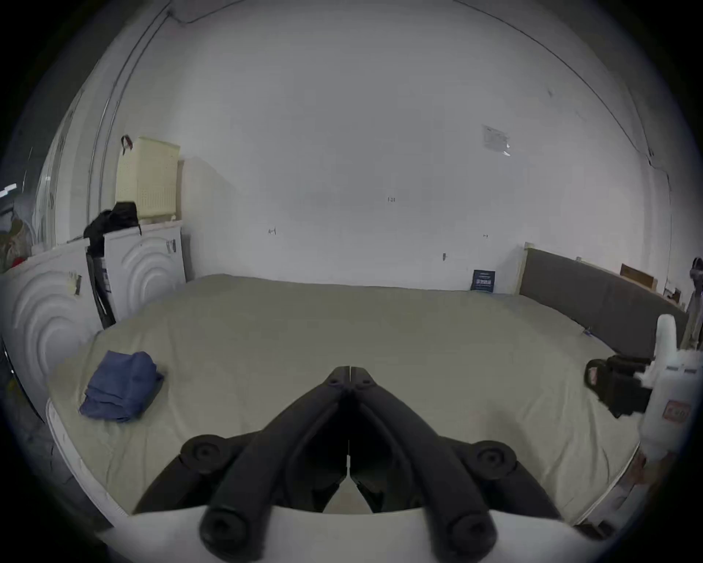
<question>Does the spot at pixel [383, 313] sit beyond the 20 in mark from the camera? (Y/N)</question>
<answer>Y.</answer>
<question>Find out if the spot at pixel [285, 195] is farther than 70 in from the camera
(Y/N)</question>
<answer>N.</answer>
<question>What's the z-distance of the spot at pixel [417, 409] from the camera? No need to be exact.</question>
<answer>~13 in.</answer>
<question>What's the distance between the spot at pixel [200, 351] and the spot at pixel [319, 144]? No need to be exact.</question>
<answer>~42 in.</answer>
